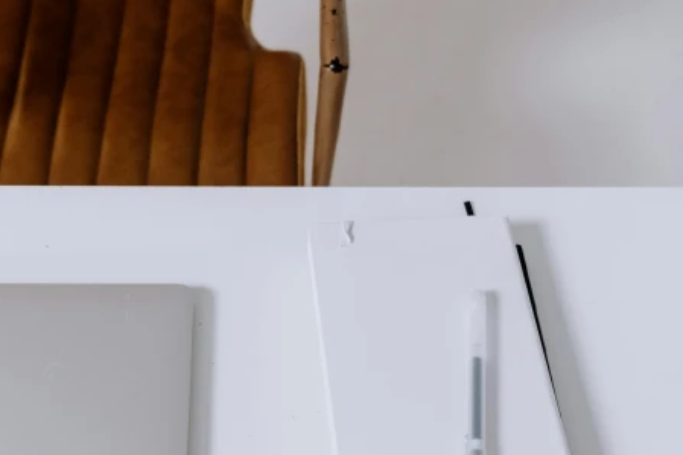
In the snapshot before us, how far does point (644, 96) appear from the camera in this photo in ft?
5.99

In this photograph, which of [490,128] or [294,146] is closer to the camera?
[294,146]

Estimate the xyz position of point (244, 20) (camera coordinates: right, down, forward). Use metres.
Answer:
(-0.13, -0.28, 1.32)

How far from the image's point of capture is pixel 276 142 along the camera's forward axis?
1197mm

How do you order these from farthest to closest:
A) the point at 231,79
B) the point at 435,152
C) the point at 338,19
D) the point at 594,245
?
1. the point at 435,152
2. the point at 231,79
3. the point at 338,19
4. the point at 594,245

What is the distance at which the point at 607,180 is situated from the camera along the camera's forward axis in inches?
68.8

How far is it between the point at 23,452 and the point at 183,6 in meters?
0.80

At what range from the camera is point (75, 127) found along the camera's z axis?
3.87 feet

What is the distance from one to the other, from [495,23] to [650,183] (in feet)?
1.42

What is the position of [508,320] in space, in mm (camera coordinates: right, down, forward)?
(128, 72, 758)

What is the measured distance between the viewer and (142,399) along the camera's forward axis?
27.3 inches

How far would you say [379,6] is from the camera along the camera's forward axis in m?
1.92

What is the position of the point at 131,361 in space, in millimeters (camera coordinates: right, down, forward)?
(-157, 100, 711)

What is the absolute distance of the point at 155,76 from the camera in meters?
1.24

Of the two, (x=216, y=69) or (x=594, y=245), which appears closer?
(x=594, y=245)

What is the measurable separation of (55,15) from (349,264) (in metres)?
0.71

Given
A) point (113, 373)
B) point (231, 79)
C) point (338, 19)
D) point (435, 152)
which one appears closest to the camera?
point (113, 373)

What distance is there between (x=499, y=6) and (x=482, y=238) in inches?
48.6

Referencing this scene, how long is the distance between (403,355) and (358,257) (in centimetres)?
10

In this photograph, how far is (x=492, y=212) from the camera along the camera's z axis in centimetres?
85

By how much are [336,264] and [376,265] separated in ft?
0.10

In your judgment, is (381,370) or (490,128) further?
(490,128)

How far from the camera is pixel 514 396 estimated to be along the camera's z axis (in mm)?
718
